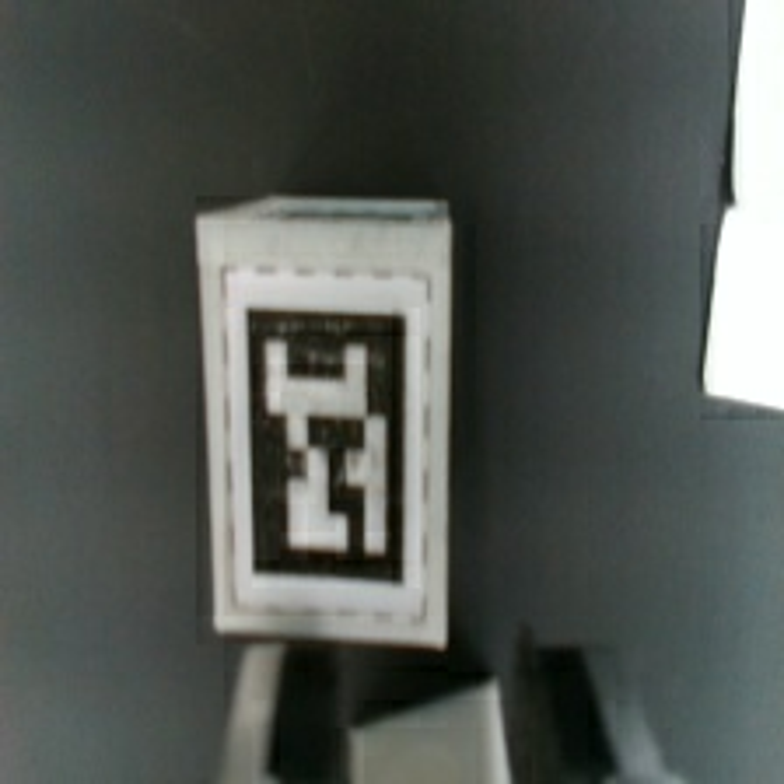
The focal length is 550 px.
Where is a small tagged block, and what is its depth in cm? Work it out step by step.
Pixel: (323, 323)
Endpoints: (208, 423), (446, 423)
Size in pixels = 446 - 208 = 238 px
Real size ≈ 3.0 cm
Distance = focal length × real size / size in pixels = 550 × 3.0 / 238 = 6.9 cm
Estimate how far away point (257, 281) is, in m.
0.067
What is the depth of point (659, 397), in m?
0.095
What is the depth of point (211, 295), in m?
0.068
